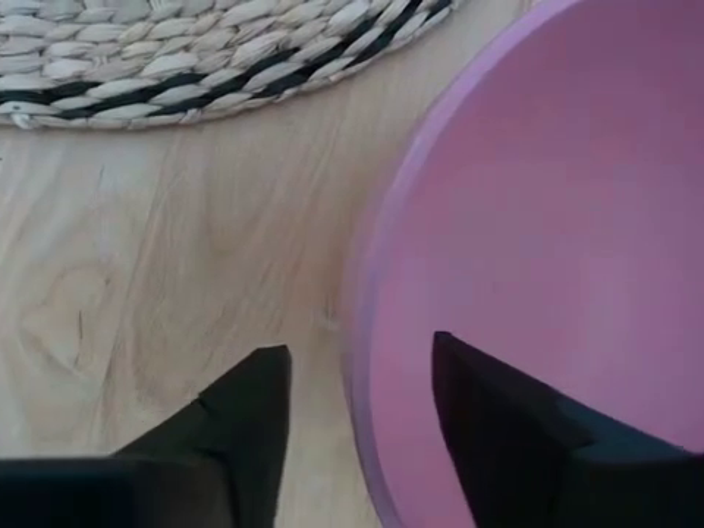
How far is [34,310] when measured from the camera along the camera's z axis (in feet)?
0.428

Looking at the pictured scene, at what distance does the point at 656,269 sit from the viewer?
0.520 feet

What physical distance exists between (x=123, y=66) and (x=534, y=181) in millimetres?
126

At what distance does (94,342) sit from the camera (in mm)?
134

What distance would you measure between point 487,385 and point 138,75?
125 mm

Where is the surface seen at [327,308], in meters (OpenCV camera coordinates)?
(-0.008, 0.014, 0.151)

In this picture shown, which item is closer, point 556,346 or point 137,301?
point 137,301

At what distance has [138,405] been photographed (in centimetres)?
13.6

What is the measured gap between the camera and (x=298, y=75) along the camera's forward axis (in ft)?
0.465

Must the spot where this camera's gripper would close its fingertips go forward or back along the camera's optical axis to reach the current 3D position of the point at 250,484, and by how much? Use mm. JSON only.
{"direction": "back", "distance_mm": 42}

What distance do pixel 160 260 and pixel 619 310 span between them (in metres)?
0.147

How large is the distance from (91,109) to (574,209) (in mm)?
148

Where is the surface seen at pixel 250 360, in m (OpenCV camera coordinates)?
(-0.020, 0.019, 0.091)

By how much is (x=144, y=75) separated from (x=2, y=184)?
51 mm

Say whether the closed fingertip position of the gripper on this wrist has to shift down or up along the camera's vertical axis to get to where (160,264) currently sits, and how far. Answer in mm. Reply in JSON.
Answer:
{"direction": "up", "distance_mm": 20}

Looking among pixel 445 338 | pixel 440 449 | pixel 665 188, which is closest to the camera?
pixel 445 338

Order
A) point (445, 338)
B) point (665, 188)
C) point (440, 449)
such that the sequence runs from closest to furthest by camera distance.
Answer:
point (445, 338), point (440, 449), point (665, 188)

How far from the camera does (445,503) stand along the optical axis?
12.1 cm

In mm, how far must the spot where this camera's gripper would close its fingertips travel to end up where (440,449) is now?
43

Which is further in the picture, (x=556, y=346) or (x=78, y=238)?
(x=556, y=346)

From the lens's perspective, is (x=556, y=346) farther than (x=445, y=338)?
Yes

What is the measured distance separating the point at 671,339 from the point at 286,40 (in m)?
0.152

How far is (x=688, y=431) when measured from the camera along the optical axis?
0.153 meters

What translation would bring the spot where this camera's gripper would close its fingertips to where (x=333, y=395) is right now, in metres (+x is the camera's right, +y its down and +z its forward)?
(-0.007, 0.023, 0.045)

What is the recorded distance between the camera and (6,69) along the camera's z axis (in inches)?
4.85

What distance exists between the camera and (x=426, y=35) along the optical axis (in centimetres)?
15.1

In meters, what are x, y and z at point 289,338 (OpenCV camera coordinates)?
(-0.020, 0.023, 0.148)
